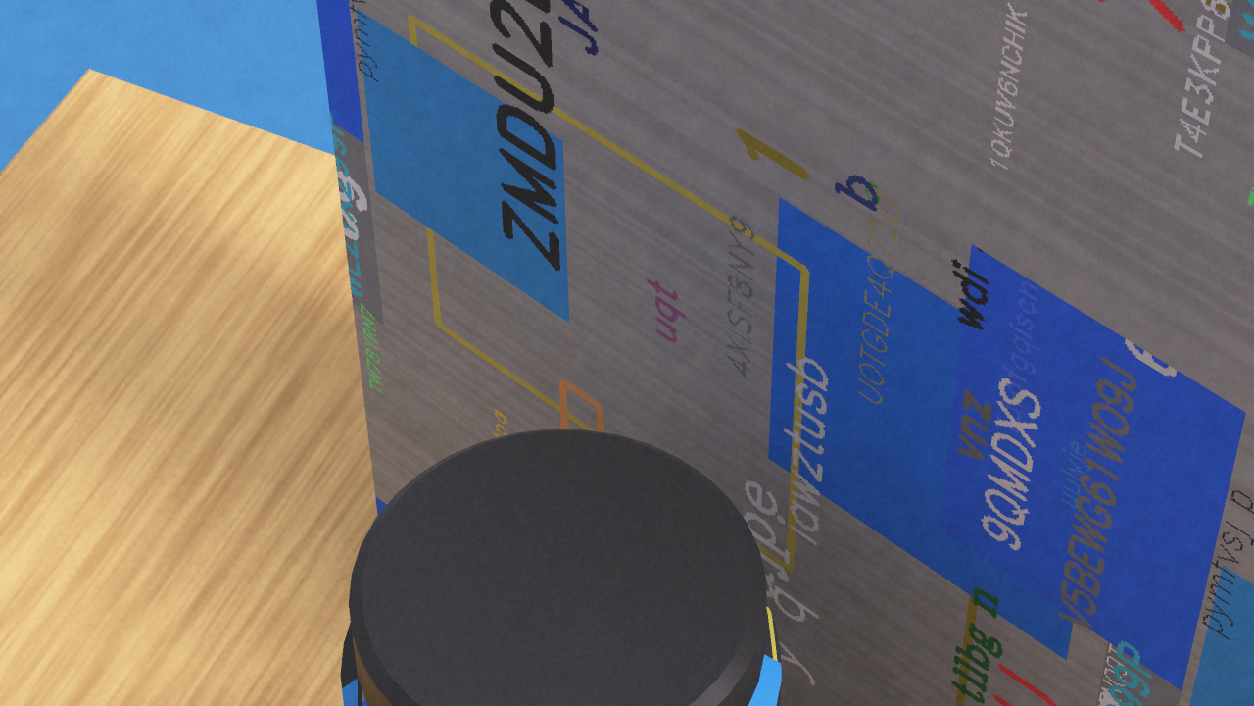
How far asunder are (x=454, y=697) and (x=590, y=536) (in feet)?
0.111

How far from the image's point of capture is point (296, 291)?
0.671m

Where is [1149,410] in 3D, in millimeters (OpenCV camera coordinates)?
(70, 8, 407)

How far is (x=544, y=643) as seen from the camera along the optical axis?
1.412 feet

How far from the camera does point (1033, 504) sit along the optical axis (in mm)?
440

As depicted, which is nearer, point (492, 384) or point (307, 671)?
point (492, 384)

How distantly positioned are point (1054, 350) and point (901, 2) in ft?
0.181

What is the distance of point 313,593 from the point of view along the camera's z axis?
617 mm

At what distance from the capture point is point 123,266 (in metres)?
0.677

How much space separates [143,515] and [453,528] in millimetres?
202

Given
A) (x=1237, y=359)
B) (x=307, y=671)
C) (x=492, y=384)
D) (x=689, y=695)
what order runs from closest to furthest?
(x=1237, y=359), (x=689, y=695), (x=492, y=384), (x=307, y=671)

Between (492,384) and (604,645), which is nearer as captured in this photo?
(604,645)

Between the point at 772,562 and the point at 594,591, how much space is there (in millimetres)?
73

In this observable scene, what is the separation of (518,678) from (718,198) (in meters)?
0.078

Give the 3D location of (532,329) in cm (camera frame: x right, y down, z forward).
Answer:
(-1.6, -0.4, 51.4)

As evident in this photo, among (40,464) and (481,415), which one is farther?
(40,464)

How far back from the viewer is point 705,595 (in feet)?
1.429

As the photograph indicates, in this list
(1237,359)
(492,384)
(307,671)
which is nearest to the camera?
(1237,359)

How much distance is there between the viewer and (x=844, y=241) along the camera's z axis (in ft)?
1.421

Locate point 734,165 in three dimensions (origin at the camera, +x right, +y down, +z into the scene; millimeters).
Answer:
(16, -27, 441)

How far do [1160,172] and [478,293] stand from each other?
170 millimetres

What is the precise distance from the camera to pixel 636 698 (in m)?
0.424

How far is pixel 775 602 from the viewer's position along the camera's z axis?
0.511m
